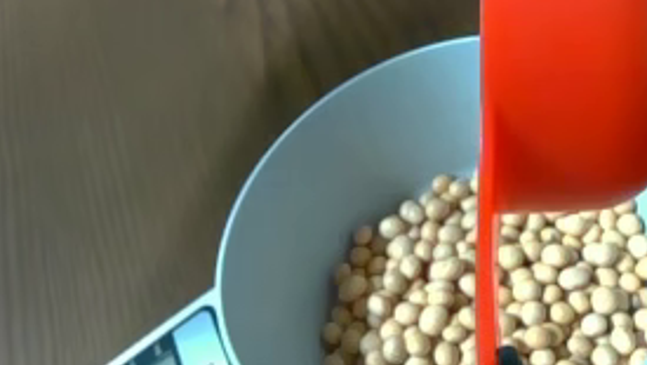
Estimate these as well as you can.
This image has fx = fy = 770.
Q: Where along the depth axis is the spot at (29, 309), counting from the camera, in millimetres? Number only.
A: 343
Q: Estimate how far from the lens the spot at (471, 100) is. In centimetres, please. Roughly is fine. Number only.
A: 22
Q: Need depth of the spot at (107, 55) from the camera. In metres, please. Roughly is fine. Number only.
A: 0.45
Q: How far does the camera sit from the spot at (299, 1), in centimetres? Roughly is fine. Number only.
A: 41
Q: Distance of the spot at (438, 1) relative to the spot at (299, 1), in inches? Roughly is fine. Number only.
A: 3
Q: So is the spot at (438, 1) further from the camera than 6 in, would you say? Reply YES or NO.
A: YES
